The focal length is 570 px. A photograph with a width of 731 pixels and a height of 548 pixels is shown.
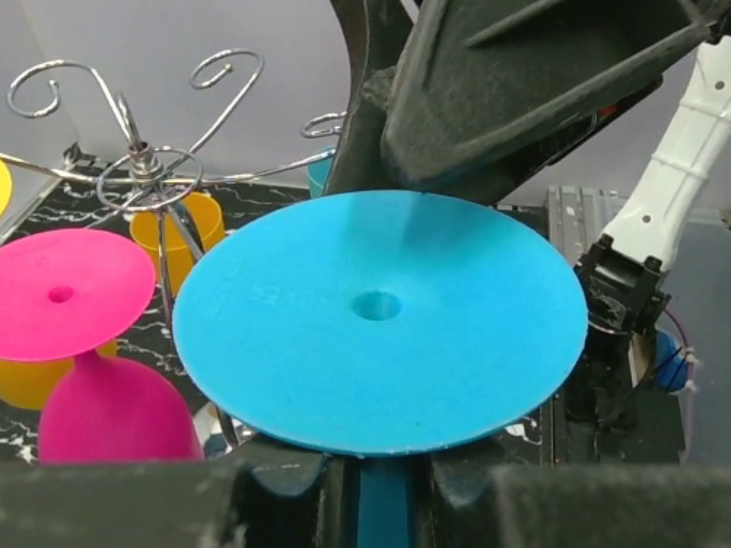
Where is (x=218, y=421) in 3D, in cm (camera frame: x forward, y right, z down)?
(54.5, -14.0, 14.1)

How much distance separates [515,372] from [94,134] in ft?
3.239

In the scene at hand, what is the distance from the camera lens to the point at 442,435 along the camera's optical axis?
82mm

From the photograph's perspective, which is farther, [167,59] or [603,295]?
[167,59]

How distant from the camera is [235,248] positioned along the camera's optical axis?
0.384 feet

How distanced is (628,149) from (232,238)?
762 mm

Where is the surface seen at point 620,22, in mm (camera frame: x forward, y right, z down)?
(134, 61, -60)

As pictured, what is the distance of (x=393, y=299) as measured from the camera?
0.105m

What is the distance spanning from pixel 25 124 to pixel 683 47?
3.008 feet

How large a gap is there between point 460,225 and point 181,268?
0.444m

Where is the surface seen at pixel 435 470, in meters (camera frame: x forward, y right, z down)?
(0.075, 0.009, 0.026)

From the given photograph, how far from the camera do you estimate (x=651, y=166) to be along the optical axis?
492 mm

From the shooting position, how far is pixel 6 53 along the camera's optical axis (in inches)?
31.03

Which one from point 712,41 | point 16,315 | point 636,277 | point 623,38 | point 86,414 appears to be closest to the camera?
point 623,38

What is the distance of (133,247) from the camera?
0.847 ft

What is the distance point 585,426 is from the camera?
549 mm

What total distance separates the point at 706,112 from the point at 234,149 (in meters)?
0.639

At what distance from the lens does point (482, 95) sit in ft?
0.384

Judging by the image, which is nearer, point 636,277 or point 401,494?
point 401,494

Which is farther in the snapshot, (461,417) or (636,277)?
(636,277)

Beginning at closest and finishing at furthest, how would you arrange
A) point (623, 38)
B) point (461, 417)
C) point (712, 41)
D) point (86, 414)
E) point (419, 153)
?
point (461, 417)
point (419, 153)
point (623, 38)
point (86, 414)
point (712, 41)

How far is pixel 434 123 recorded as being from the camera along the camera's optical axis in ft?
0.365

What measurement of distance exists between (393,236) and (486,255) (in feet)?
0.064
